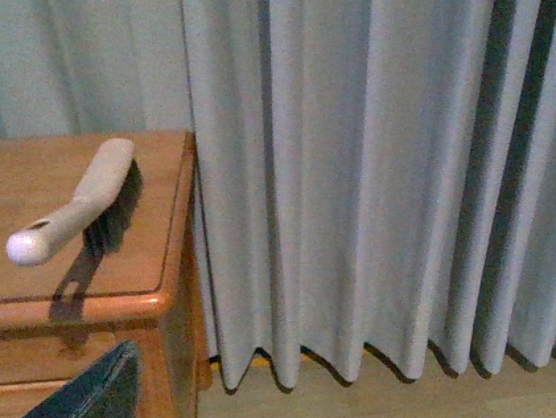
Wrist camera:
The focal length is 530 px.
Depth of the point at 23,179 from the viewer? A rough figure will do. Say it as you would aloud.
Sixty-three centimetres
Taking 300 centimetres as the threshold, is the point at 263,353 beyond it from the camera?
No
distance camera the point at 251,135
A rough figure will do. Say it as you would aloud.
Eighty-one centimetres
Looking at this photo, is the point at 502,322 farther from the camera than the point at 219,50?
Yes
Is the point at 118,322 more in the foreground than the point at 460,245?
Yes
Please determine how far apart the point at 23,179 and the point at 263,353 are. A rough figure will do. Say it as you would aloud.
Sixty centimetres
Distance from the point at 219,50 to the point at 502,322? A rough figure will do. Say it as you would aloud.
Sixty-eight centimetres
